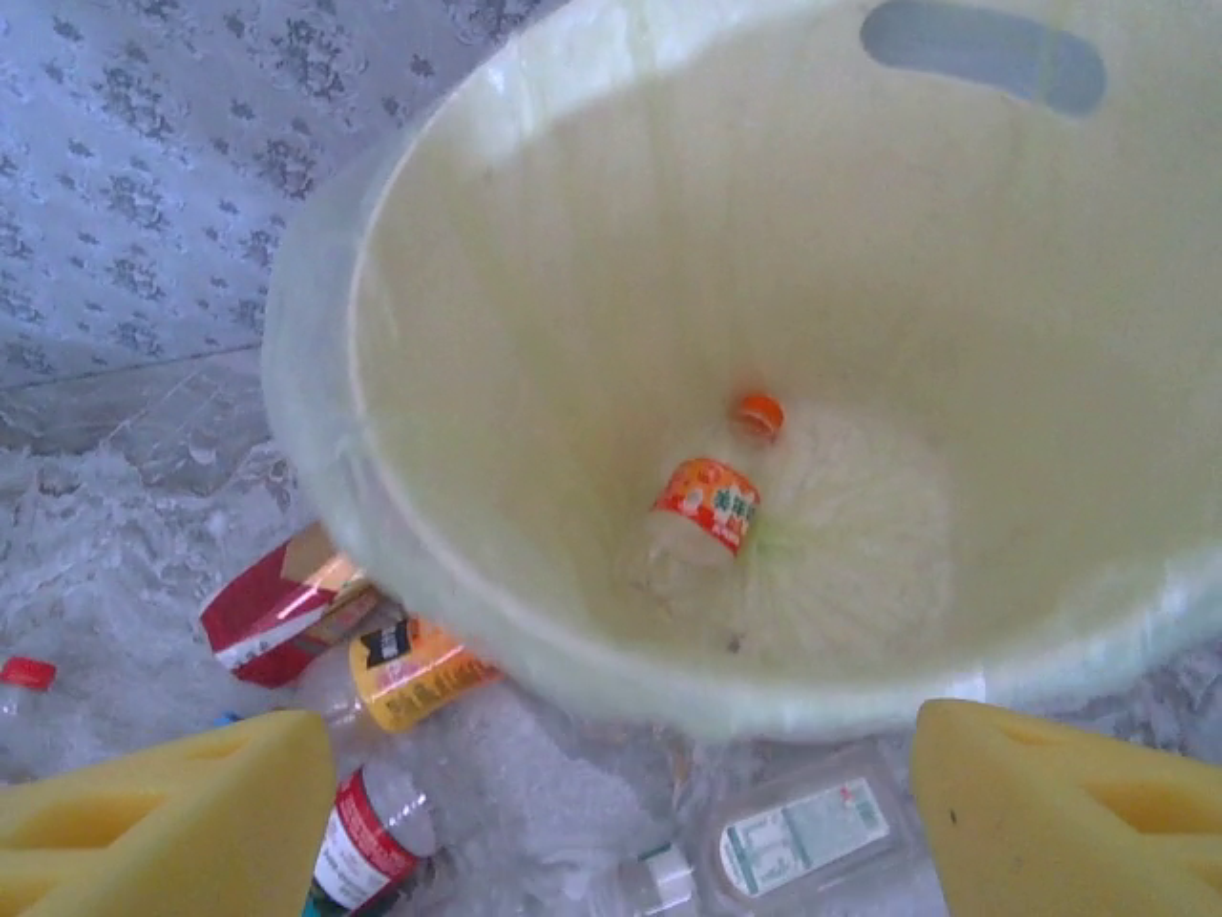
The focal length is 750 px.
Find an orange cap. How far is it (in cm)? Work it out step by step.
Location: (760, 415)
Edges: (740, 403), (781, 424)
Size in pixels = sqrt((781 - 740)^2 + (424 - 403)^2) = 46 px
Actual size ≈ 2.9 cm
Distance from the camera = focal length * actual size / size in pixels = 750 * 2.9 / 46 = 47.3 cm
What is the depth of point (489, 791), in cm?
44.2
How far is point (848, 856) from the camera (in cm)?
33.8
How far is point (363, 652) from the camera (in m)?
0.434
